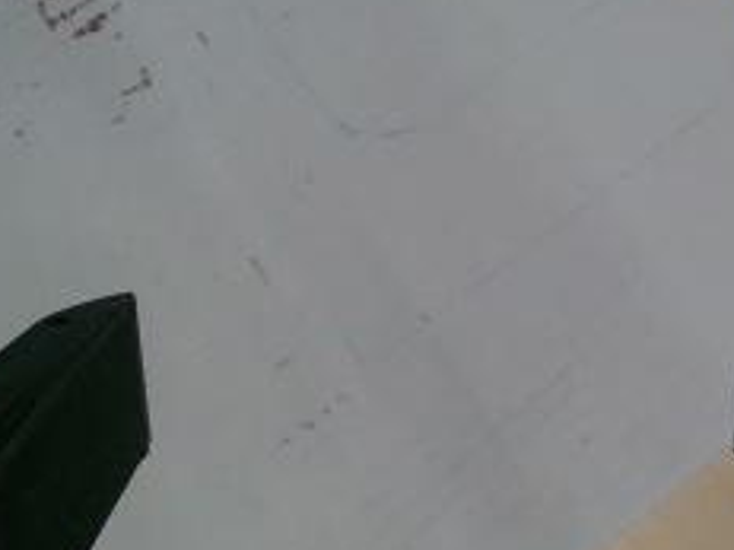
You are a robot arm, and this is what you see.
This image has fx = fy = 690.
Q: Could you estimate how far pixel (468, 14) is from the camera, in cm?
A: 31.7
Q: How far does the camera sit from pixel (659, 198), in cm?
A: 31.2
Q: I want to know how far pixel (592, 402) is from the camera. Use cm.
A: 29.7
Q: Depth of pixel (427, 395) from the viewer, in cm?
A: 29.2
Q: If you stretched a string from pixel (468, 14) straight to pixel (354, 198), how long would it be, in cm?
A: 10.2
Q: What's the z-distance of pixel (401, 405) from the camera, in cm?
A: 29.1
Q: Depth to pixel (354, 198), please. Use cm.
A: 30.1
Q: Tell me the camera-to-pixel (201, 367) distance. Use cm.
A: 28.7
